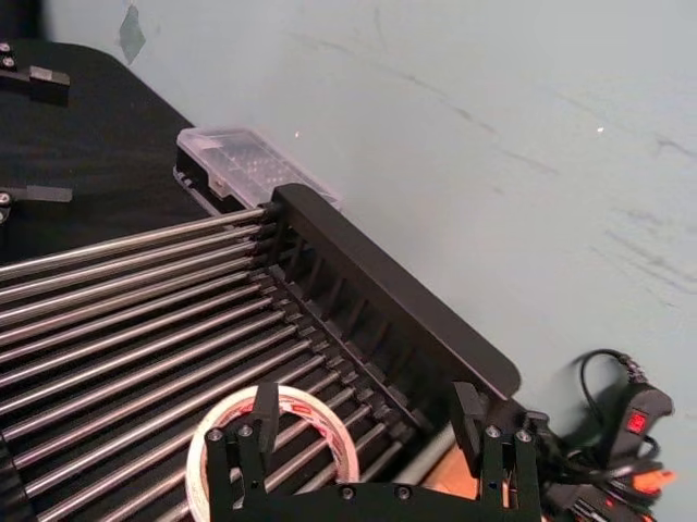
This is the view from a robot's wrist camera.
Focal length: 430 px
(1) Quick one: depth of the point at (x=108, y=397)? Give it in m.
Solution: 0.242
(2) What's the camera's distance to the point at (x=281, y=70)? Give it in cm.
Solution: 43.2
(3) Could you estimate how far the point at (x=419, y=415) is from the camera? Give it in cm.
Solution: 28.6
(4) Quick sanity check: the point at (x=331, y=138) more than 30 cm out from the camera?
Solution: Yes
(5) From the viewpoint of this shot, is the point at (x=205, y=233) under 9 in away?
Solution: No
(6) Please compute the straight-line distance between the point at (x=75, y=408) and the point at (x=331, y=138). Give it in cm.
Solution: 30.2
